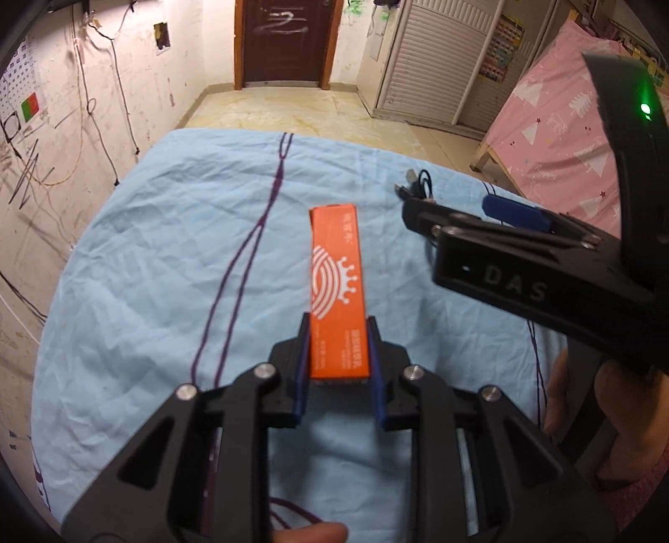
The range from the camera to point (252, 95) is 1.829 m.
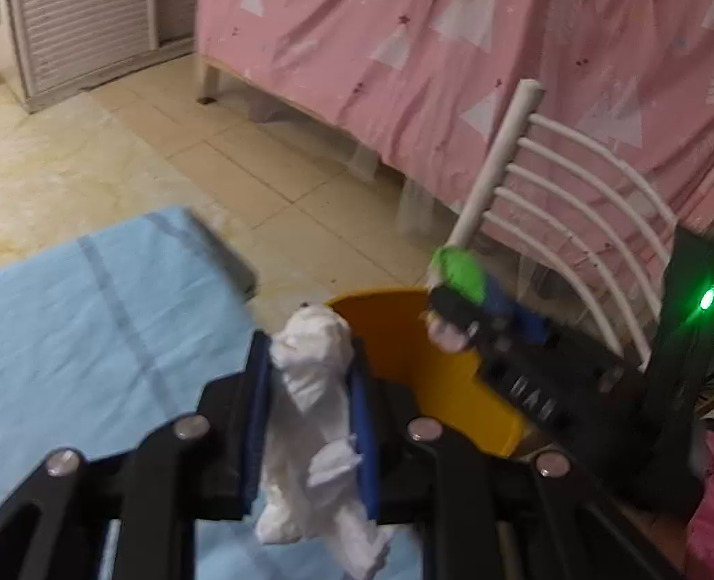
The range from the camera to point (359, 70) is 1.214 m.
